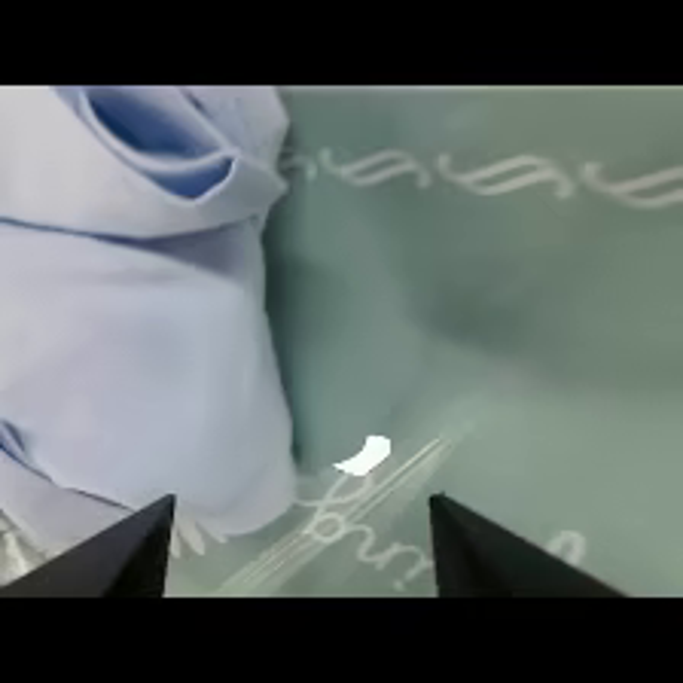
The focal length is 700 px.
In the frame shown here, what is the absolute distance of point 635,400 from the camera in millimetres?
168

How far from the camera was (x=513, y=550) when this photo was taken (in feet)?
0.510

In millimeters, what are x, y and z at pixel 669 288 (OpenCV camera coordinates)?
(82, -20, 155)

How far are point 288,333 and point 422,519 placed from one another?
7.5 centimetres

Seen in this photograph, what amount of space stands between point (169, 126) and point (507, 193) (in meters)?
0.086

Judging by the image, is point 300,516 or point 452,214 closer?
point 452,214

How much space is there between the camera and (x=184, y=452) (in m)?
0.211

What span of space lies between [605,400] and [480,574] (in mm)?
54

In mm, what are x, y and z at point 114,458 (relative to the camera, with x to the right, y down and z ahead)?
(-57, 25, 220)

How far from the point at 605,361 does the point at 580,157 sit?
4.8 centimetres

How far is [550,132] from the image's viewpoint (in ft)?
0.524

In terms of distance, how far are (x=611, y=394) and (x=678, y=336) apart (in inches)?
0.84

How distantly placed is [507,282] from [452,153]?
35mm

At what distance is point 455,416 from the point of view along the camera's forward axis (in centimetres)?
20.3

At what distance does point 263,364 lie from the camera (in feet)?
0.701

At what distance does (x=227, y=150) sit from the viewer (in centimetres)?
17.5

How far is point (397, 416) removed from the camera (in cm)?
21.7

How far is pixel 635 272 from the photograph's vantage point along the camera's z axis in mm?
158

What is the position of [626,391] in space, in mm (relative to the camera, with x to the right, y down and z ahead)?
(80, 3, 169)
